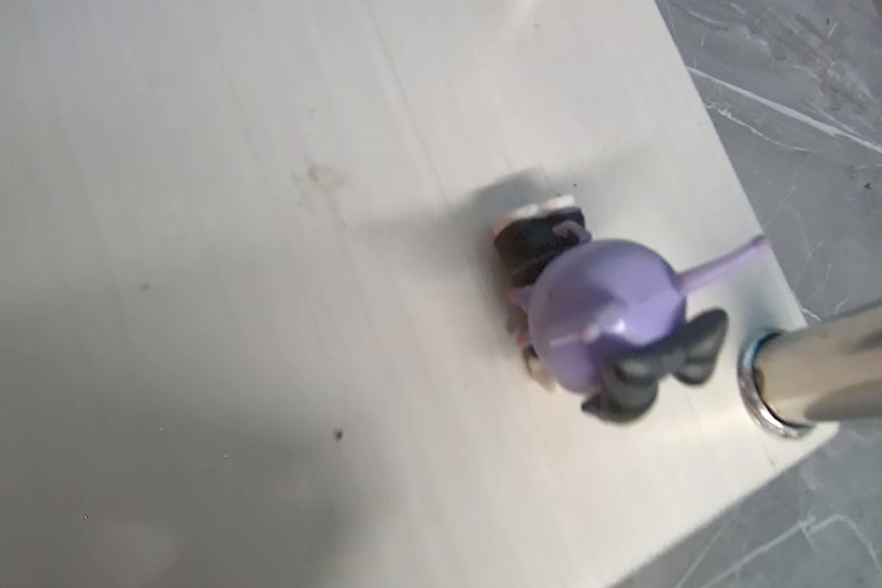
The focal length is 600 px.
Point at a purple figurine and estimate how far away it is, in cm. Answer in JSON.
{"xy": [611, 335], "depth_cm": 11.9}
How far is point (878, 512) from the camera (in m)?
0.263
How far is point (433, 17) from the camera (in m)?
0.169
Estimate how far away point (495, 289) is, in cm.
15.4
